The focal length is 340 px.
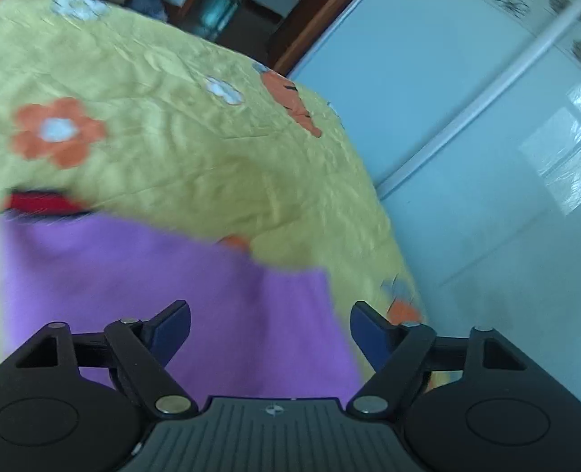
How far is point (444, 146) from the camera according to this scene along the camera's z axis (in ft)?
2.442

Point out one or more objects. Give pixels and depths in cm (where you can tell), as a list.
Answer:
- white wardrobe (480, 143): 66.3 cm
- red strip (41, 202)
- yellow quilt (170, 143): 29.9 cm

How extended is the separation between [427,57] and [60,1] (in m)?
0.897

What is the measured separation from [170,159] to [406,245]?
2.152 ft

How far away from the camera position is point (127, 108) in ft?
0.924

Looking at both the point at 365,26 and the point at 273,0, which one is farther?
the point at 273,0

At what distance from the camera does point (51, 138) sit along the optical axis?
0.225 m

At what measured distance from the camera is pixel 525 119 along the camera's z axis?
1.863 ft

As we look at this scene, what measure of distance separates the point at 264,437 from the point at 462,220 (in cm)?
74.8

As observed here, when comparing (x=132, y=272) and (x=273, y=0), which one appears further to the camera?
(x=273, y=0)

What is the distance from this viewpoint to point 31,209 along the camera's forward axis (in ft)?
0.558

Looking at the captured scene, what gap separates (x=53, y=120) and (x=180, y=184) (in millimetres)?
137

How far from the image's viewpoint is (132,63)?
0.317m

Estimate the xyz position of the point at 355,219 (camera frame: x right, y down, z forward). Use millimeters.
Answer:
(86, -22, 442)

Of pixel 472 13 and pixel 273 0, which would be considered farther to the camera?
pixel 273 0

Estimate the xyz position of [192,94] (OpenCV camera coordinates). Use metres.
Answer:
(-0.114, -0.166, 0.360)

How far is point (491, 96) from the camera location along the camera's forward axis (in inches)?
25.09

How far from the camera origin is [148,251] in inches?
8.55
